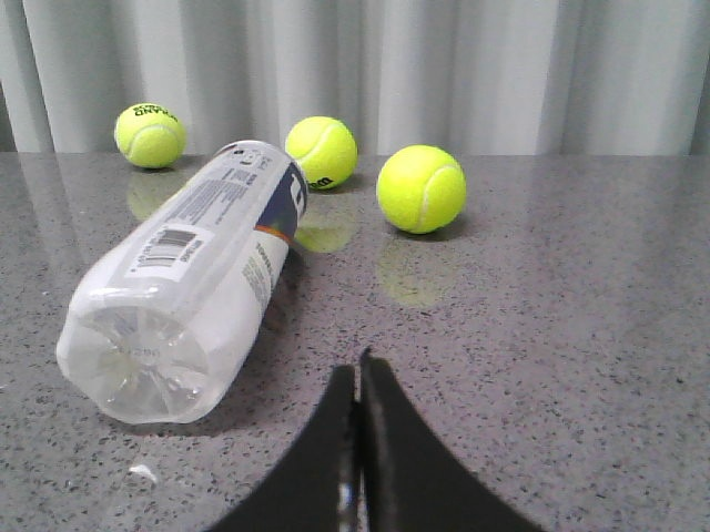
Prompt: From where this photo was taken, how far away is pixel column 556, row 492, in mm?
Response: 200 millimetres

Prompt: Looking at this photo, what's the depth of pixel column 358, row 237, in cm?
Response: 41.7 centimetres

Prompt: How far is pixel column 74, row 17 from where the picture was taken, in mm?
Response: 590 millimetres

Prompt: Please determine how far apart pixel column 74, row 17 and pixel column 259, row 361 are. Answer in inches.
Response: 20.0 inches

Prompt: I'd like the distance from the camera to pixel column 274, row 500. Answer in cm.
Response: 6.8 centimetres

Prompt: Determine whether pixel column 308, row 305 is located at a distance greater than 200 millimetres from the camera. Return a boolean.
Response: True

